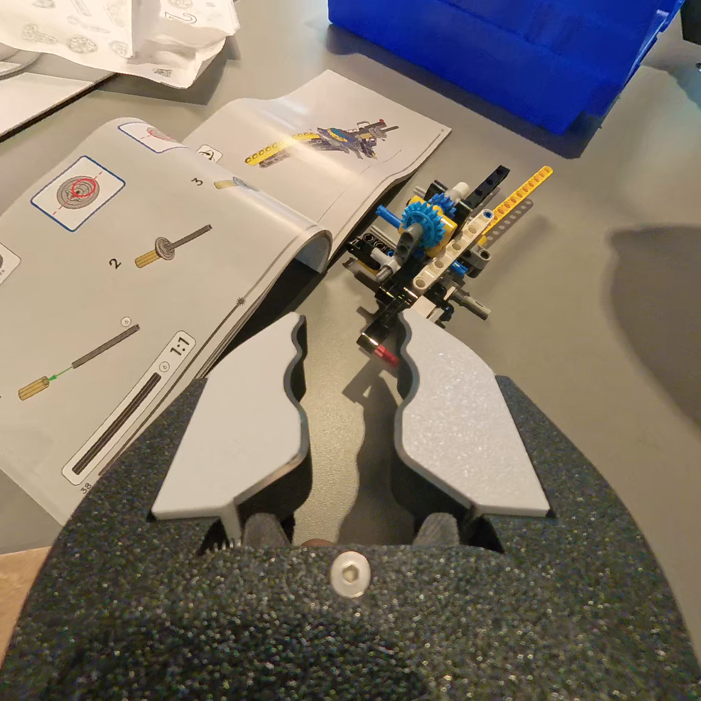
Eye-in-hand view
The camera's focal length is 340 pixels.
<question>Does the spot at column 304, row 191 sit beyond the 8.9 cm mark from the camera? (yes/no)</question>
<answer>yes</answer>
<question>Taking depth into account, what's the distance between the spot at column 304, row 404 and the spot at column 415, row 107?</question>
<answer>~28.3 cm</answer>
<question>Say the depth of the spot at column 304, row 404.</question>
<answer>~16.6 cm</answer>
<question>Which one is less deep in the scene, the spot at column 685, row 171 or the spot at column 101, row 243?</question>
<answer>the spot at column 101, row 243</answer>
<question>Not the pixel distance, the real one: how far is the spot at column 304, row 191 from the spot at column 101, row 243?</question>
<answer>~11.1 cm</answer>
